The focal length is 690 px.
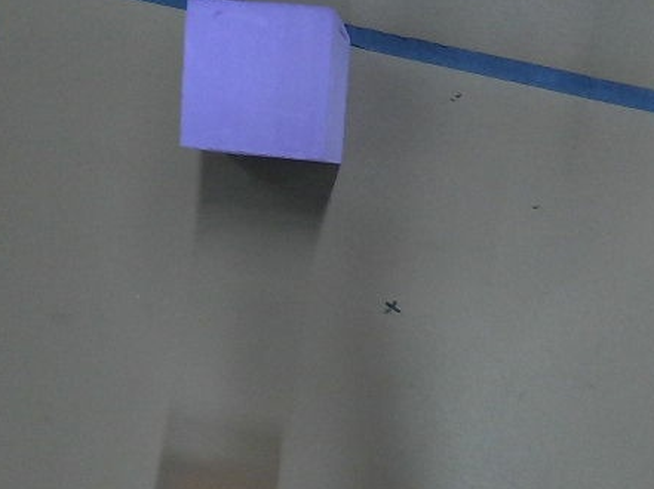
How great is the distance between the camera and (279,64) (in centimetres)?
27.6

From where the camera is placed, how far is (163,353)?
35.8 centimetres

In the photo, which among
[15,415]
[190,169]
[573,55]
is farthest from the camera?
[15,415]

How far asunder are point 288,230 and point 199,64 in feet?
0.313

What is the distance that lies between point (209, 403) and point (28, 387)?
0.098 metres

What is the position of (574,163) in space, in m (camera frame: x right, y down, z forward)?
(0.117, -0.038, 0.319)

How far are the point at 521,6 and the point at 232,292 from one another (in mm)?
197

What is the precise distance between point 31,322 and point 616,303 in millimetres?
296

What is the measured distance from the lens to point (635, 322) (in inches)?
12.66

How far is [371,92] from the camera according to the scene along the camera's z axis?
0.331 metres

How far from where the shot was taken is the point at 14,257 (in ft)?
1.198

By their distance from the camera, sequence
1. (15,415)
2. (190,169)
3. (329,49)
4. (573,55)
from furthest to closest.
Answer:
(15,415)
(190,169)
(573,55)
(329,49)

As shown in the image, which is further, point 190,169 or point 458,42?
point 190,169

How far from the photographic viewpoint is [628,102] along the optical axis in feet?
1.029

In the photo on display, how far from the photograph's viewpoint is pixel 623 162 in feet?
1.037

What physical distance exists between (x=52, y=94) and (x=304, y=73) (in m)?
0.151

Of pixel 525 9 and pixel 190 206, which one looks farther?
pixel 190 206

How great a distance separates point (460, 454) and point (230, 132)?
193 mm

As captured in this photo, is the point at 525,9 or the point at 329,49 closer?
the point at 329,49

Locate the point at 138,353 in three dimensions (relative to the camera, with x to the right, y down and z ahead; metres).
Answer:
(-0.097, 0.056, 0.360)

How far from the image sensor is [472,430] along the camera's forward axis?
0.338 meters

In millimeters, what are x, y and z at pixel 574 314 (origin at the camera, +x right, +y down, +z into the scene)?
(120, 34, 326)

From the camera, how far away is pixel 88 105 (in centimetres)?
35.2
